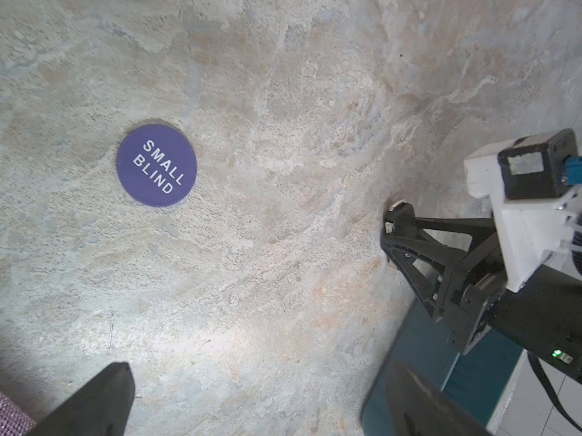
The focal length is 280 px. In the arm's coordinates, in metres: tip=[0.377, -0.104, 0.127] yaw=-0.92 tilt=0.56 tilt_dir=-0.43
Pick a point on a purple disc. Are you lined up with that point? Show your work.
Purple disc: at (156, 166)
Going straight down, the gripper lands at: (183, 260)
Offset right in the image ≈ -0.013 m
Offset up in the image ≈ 0.060 m
Image right, in the arm's axes = (cos(yaw), sin(yaw)) = (cos(-0.92), sin(-0.92)) = (0.606, -0.796)
Image up, in the arm's axes = (-sin(yaw), cos(yaw)) = (0.796, 0.606)
Move = offset right · image right + offset up · image up = -0.013 · (0.606, -0.796) + 0.060 · (0.796, 0.606) = (0.040, 0.047) m
Target = tip + move = (0.377, -0.104) + (0.040, 0.047) = (0.417, -0.057) m
Length of the move = √(0.040² + 0.047²) = 0.062 m
Lined up (within 0.02 m)? 0.062 ≥ 0.02, so no
